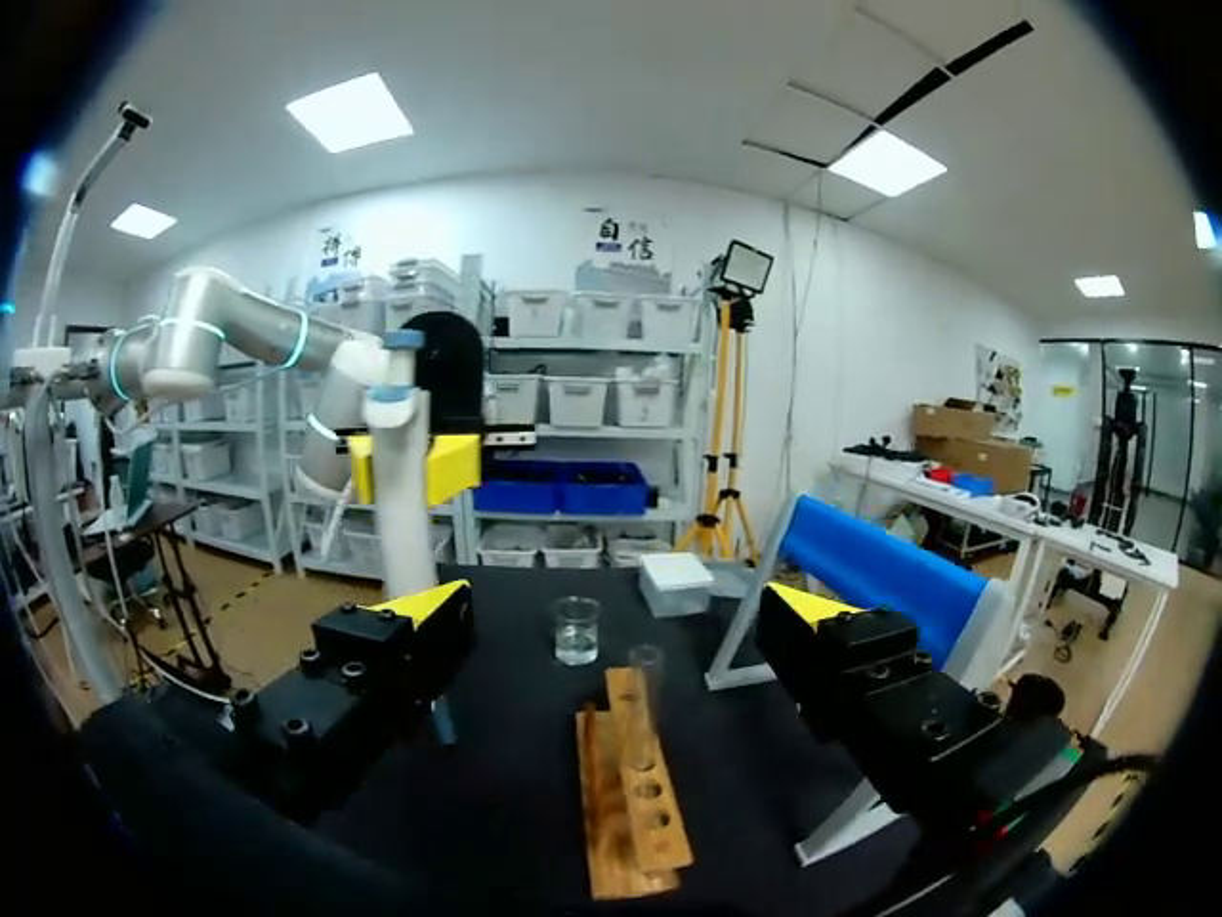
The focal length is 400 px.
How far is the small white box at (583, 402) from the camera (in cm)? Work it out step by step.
Physical size ≈ 24.3 cm
Opposite edges: (550, 402), (604, 402)
Size in the image = 604 − 550 = 54 px
Depth = focal length × physical size / size in the image = 400 × 24.3 / 54 = 180.0 cm
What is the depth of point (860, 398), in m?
2.662
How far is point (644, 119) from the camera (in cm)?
163.6
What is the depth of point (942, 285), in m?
2.659
